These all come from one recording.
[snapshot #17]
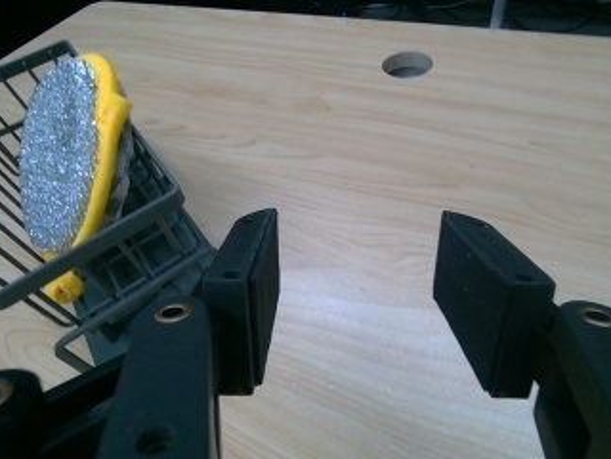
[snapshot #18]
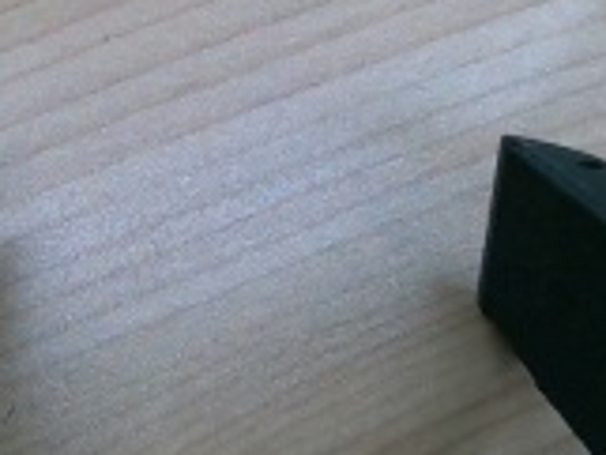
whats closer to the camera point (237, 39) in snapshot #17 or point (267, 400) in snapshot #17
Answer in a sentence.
Of point (237, 39) in snapshot #17 and point (267, 400) in snapshot #17, the camera is closer to point (267, 400) in snapshot #17.
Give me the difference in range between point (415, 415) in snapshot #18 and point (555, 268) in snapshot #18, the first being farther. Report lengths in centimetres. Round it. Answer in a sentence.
Depth-wise, point (415, 415) in snapshot #18 exceeds point (555, 268) in snapshot #18 by 2 cm.
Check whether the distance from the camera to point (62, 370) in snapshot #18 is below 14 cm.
Yes.
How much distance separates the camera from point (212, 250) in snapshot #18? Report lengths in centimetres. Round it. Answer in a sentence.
In camera coordinates, point (212, 250) in snapshot #18 has a depth of 11 cm.
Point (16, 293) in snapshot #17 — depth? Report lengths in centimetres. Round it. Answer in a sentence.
Seen from the camera, point (16, 293) in snapshot #17 lies at a depth of 17 cm.
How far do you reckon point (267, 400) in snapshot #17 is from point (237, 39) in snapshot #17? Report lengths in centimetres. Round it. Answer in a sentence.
Between point (267, 400) in snapshot #17 and point (237, 39) in snapshot #17, the distance is 43 cm.
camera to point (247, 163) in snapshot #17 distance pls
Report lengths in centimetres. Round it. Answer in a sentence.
The distance from the camera to point (247, 163) in snapshot #17 is 35 cm.
